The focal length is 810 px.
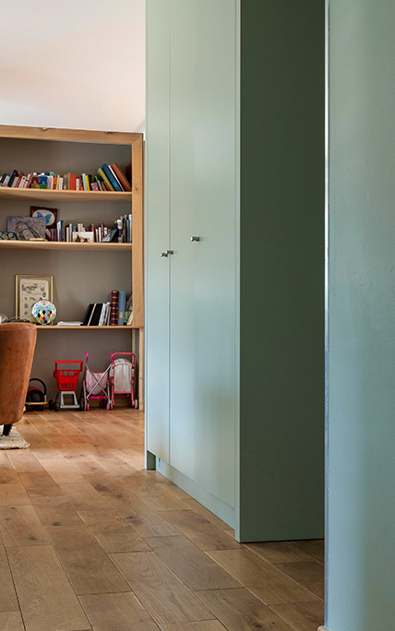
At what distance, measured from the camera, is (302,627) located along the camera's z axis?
1.85 meters

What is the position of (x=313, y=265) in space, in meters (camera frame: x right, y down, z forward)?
(0.39, -0.17, 2.72)

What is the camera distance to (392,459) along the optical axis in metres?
1.39

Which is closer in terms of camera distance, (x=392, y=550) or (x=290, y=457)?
(x=392, y=550)

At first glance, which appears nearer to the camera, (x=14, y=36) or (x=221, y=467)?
(x=221, y=467)

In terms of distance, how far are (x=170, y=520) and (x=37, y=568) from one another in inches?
28.0

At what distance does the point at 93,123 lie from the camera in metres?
7.50

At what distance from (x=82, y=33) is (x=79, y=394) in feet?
11.8

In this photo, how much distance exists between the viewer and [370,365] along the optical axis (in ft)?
4.86

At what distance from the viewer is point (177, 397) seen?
3513mm

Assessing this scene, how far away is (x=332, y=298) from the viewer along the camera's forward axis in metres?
1.65

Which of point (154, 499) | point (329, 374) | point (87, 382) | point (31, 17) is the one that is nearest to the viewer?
point (329, 374)

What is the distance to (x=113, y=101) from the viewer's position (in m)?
6.73

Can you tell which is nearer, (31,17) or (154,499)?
(154,499)

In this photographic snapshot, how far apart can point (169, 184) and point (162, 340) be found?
72cm

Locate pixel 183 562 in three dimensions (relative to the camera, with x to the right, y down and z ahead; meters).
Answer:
(-0.04, 0.74, 2.39)

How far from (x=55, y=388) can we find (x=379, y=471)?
6658 mm

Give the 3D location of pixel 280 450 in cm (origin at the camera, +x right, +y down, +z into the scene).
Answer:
(27, 45, 266)

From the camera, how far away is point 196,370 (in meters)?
3.20

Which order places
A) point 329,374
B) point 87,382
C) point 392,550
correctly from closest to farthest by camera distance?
point 392,550 < point 329,374 < point 87,382

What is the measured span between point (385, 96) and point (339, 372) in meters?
0.53

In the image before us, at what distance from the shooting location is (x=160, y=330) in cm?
384

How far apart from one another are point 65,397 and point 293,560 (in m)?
5.42
